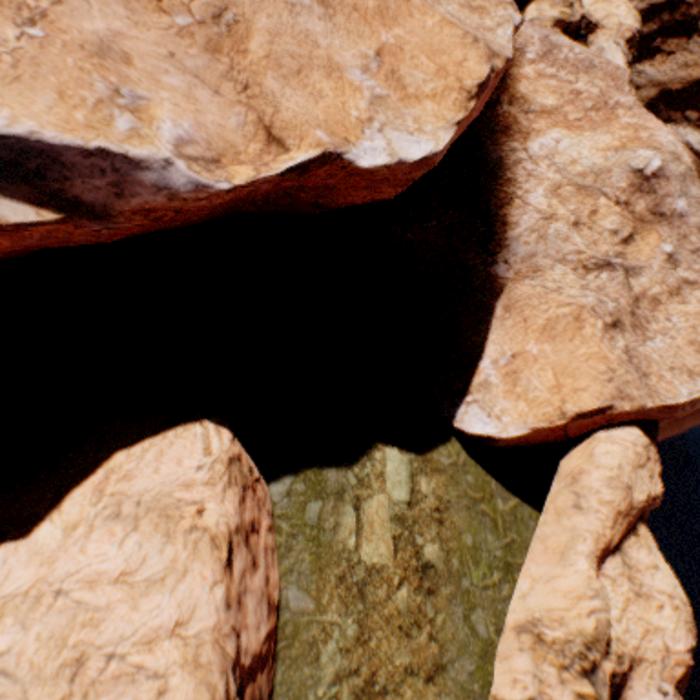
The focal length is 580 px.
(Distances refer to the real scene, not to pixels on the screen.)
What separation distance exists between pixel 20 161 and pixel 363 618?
1669cm

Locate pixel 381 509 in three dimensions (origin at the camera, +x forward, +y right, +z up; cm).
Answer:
(2237, 119, -558)

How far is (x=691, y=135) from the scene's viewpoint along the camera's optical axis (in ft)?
184

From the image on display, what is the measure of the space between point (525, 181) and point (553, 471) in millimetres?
16268

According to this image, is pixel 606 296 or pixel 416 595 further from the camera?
pixel 606 296

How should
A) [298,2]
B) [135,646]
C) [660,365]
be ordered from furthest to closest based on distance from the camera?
[660,365], [298,2], [135,646]

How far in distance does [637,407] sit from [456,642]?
12.5 metres

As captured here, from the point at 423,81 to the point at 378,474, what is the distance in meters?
15.2

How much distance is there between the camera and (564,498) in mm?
24986

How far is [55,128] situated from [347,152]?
27.7 feet

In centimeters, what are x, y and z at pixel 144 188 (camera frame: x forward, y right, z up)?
(1446, -521, 418)

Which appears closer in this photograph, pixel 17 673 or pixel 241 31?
pixel 17 673

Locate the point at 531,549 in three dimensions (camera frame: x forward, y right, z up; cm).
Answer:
(2490, 735, -778)

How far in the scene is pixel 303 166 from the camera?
1701cm

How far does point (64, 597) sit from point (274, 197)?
1392 cm

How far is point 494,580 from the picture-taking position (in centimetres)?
2451

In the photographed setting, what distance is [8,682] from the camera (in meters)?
12.5

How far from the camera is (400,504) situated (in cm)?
2300

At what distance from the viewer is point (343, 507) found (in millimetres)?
21359

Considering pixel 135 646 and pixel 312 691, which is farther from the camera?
pixel 312 691

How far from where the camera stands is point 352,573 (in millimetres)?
20601

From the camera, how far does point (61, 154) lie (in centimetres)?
1308

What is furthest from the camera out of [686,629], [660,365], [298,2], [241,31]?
[660,365]
